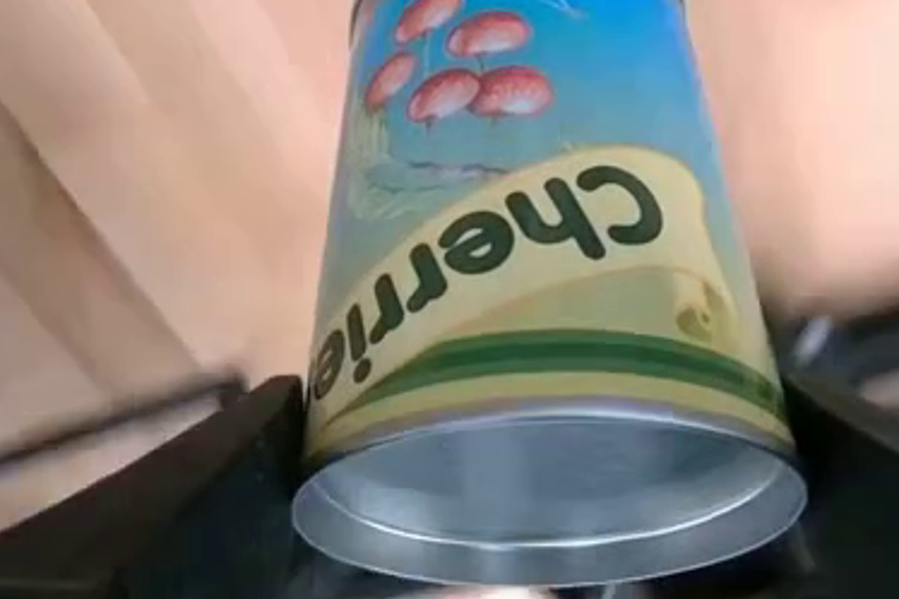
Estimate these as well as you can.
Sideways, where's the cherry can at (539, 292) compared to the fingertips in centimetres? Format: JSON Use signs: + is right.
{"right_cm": -0.3}
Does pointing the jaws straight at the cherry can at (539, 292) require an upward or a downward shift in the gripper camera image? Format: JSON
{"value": "up"}
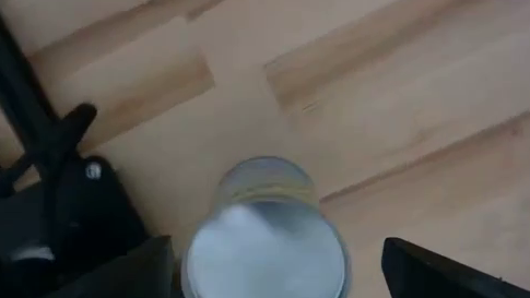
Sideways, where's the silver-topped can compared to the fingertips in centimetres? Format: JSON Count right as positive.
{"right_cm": -0.5}
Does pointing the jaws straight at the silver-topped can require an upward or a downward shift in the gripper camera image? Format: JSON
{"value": "down"}
